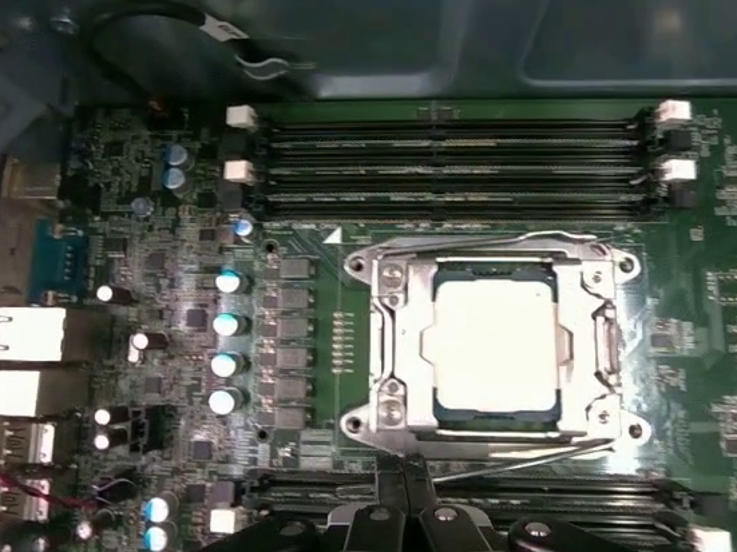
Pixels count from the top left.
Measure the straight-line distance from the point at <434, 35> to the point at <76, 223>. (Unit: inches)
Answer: 5.8 in
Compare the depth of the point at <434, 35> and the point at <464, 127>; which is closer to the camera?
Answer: the point at <434, 35>
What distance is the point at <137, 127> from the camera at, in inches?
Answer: 8.0 in
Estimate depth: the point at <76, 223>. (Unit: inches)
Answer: 7.8 in
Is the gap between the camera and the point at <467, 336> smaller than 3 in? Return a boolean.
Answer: false
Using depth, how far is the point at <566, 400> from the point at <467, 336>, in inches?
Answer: 1.5 in
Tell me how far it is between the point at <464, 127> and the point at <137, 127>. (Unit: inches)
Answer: 4.9 in
